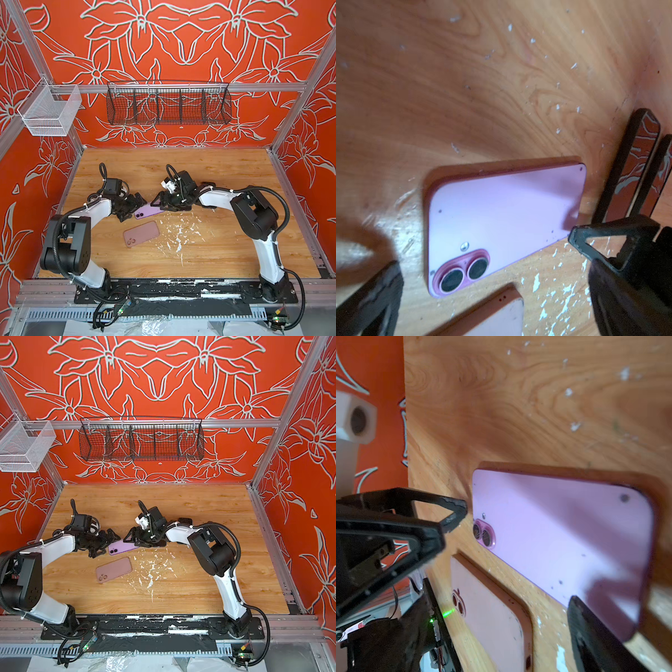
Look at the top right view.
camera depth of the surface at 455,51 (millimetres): 90
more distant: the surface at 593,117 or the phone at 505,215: surface at 593,117
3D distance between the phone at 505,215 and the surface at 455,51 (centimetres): 9.7
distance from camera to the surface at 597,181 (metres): 0.219
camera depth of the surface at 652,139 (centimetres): 25.6
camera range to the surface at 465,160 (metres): 0.109
